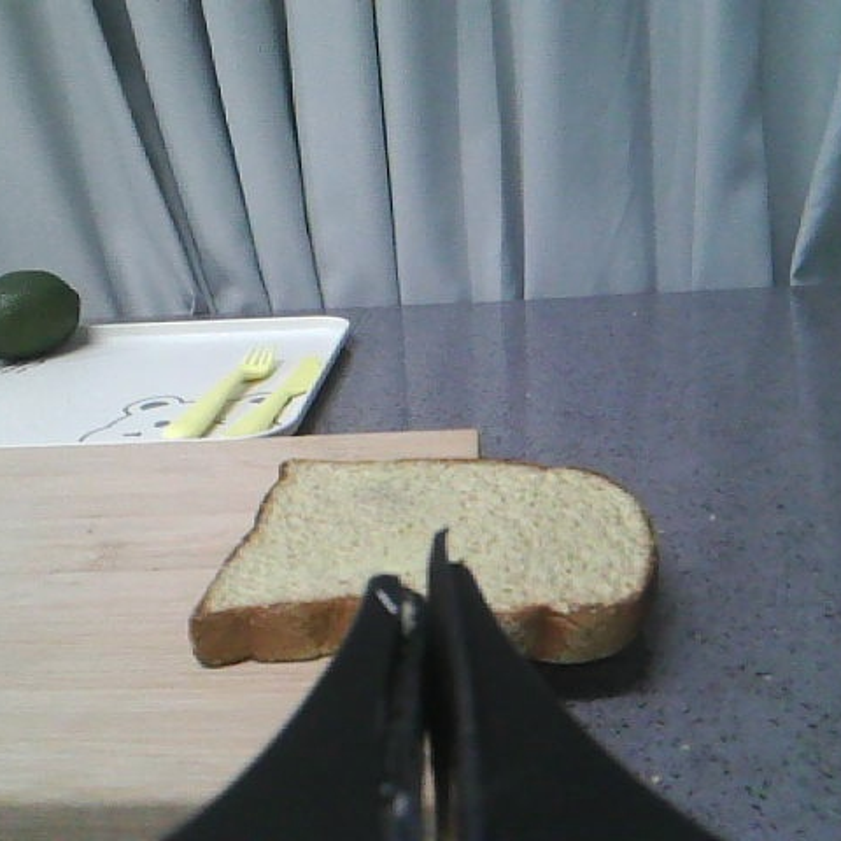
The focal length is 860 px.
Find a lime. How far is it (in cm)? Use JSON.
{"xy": [23, 314], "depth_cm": 64.7}
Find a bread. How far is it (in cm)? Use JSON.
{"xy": [558, 544], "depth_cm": 28.7}
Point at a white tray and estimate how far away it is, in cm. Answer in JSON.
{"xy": [125, 377], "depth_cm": 61.2}
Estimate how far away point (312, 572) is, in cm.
27.8
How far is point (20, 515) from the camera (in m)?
0.374
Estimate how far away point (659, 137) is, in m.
0.728
